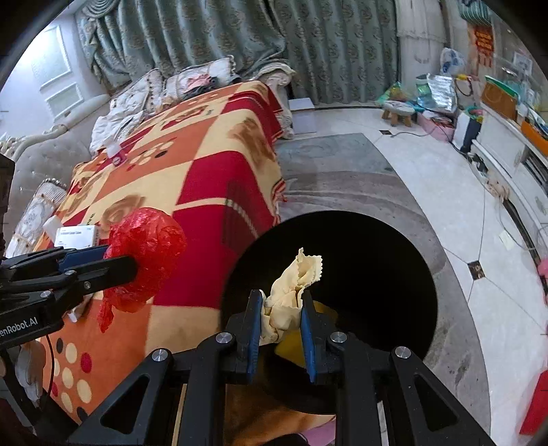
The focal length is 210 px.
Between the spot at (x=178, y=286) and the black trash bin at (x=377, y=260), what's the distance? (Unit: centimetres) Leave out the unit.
22.0

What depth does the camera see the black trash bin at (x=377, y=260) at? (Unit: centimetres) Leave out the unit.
22.9

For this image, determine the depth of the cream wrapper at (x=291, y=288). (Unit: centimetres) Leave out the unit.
11.3

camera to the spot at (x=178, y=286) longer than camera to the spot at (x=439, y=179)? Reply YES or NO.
NO

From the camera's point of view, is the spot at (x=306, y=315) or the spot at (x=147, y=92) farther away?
spot at (x=147, y=92)

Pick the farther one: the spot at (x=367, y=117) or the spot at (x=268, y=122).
spot at (x=367, y=117)

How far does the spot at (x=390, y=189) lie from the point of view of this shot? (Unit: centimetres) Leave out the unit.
87.5

